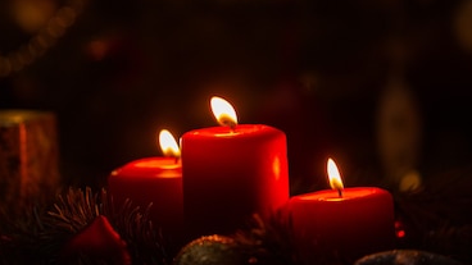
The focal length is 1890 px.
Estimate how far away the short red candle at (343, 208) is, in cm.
113.0
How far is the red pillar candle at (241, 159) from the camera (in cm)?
115.9
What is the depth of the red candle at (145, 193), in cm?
120.9
